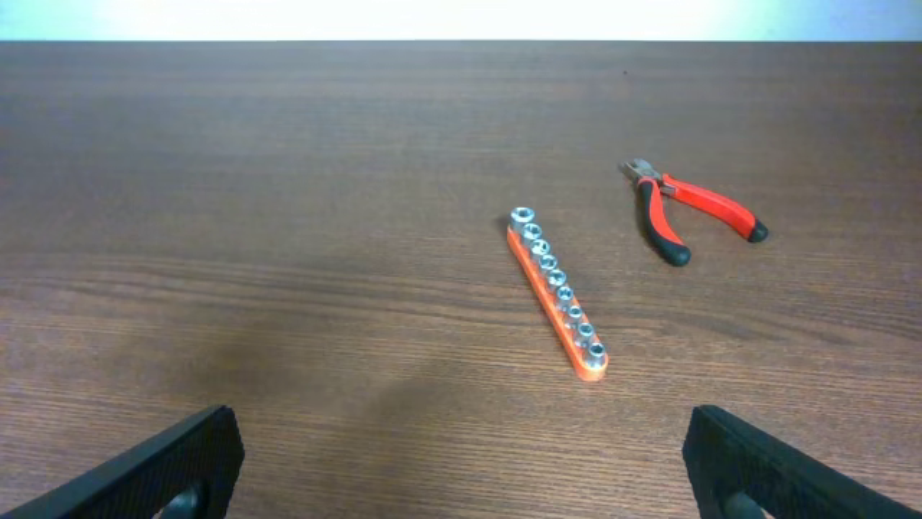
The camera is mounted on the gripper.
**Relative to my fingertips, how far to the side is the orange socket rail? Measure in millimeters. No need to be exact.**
Right 69 mm

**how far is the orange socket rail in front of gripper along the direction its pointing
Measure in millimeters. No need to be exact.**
124 mm

